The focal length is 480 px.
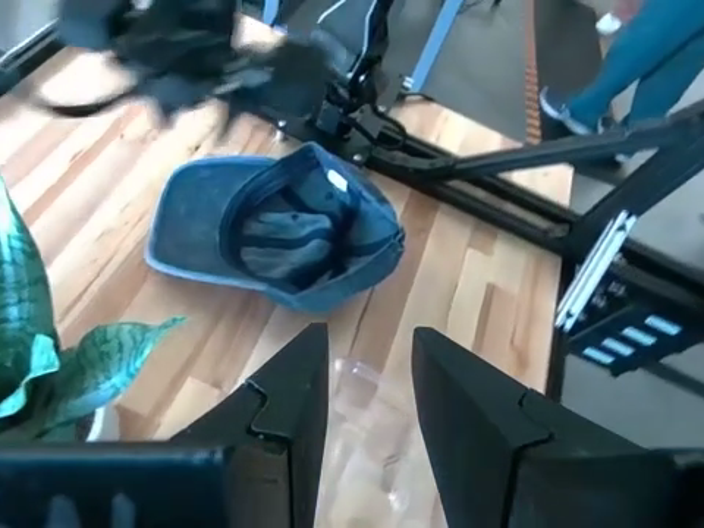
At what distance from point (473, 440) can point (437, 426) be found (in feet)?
0.049

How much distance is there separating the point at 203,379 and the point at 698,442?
5.964 feet

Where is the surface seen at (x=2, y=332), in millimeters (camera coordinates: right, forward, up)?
(-214, 280, -42)

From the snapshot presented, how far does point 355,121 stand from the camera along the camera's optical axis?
621 millimetres

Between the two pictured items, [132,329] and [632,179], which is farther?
[632,179]

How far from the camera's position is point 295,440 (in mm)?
60

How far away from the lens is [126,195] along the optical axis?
53.3 centimetres

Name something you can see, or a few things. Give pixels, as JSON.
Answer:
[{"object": "blue hat", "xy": [277, 236]}]

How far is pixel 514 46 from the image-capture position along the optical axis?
259.6cm

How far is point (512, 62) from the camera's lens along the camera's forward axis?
2.506 m

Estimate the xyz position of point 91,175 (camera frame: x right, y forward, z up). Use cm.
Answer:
(-29.9, 53.4, 10.2)

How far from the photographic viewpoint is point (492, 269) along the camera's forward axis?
0.618 metres

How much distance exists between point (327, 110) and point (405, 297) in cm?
25.4

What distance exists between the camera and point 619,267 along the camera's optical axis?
662mm

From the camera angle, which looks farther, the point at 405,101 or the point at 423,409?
the point at 405,101

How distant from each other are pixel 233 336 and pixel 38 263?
0.229m

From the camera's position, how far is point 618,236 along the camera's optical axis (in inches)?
22.75

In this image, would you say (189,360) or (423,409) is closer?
(423,409)
